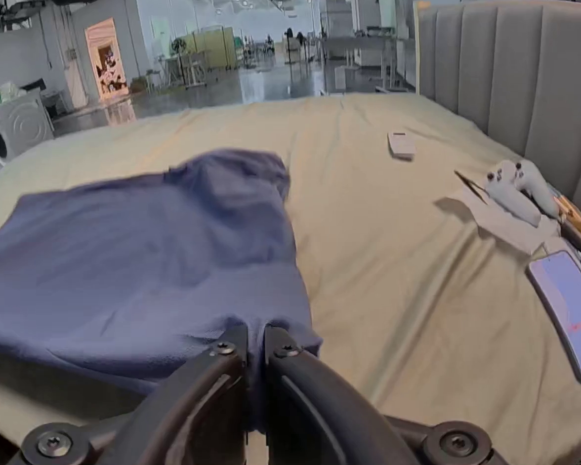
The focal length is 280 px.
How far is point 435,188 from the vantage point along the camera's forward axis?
417mm

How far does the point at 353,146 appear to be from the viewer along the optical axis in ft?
1.86

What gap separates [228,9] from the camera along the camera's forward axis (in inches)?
222.04

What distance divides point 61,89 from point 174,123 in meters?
8.17

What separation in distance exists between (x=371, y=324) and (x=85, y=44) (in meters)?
9.17

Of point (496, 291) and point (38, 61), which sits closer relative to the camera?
point (496, 291)

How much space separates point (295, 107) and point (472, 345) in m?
0.85

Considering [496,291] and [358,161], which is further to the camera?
[358,161]

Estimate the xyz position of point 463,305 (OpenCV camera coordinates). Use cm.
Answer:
(17.5, 7.5, 24.7)

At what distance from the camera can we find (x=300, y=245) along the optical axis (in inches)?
13.22

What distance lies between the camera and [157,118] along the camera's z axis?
0.98 metres

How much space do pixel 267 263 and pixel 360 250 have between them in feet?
0.36

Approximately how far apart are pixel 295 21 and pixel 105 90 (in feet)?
18.49

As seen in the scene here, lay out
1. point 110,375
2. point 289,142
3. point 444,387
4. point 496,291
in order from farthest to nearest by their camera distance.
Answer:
1. point 289,142
2. point 496,291
3. point 444,387
4. point 110,375

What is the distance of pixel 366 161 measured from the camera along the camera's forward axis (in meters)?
0.50

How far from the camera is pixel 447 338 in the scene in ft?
0.73

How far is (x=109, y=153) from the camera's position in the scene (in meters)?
0.69

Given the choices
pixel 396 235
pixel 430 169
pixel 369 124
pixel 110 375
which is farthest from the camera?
pixel 369 124

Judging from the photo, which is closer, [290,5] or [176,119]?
[176,119]

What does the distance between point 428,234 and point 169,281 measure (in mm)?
305

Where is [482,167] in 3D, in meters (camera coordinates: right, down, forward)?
(0.381, -0.118, 0.461)

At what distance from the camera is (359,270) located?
298 mm

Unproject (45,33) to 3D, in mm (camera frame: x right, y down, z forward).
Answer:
(-6493, -5308, 4162)
